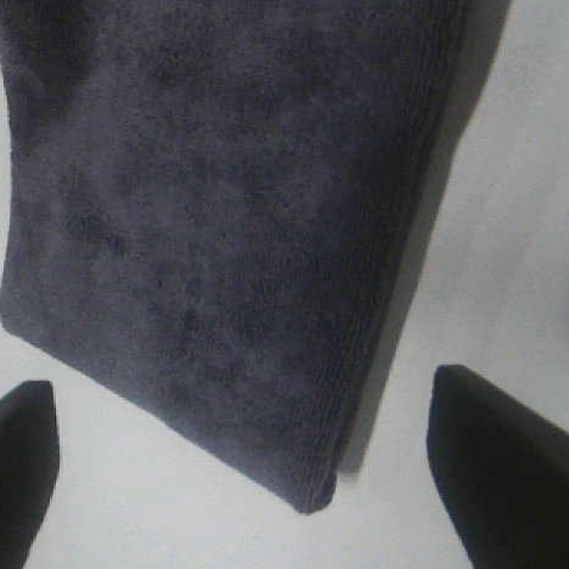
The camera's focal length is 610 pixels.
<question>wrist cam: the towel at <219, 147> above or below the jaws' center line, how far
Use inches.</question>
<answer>1.7 inches up</answer>
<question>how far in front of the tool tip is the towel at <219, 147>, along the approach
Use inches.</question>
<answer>approximately 2.5 inches</answer>
